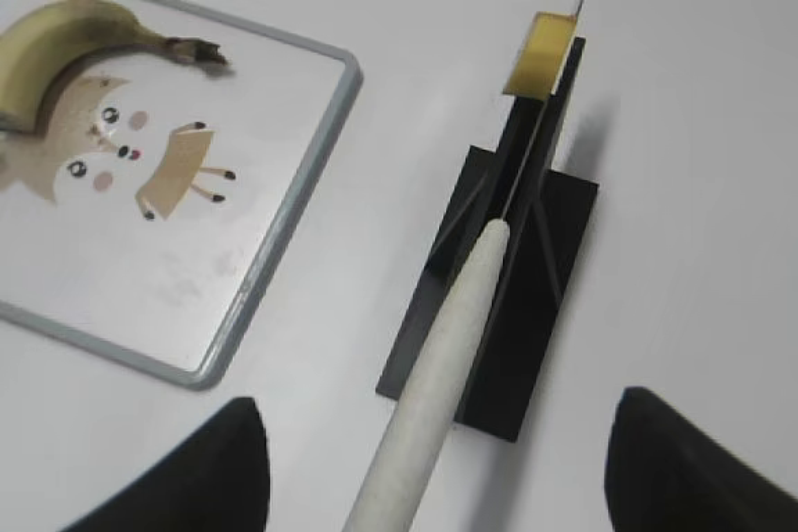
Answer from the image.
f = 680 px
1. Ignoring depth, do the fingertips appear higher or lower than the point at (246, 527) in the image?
In the image, the fingertips appear higher than the point at (246, 527).
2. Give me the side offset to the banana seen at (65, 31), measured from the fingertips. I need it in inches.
That's 8.3 in to the left.
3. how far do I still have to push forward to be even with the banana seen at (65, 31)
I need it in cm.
33.7 cm.
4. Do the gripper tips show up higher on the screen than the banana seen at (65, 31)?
No.
